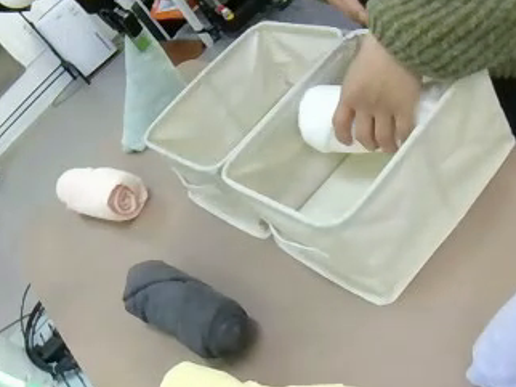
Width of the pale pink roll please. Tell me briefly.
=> About 88 millimeters across.
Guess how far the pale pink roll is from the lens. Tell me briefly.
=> Approximately 983 millimeters.
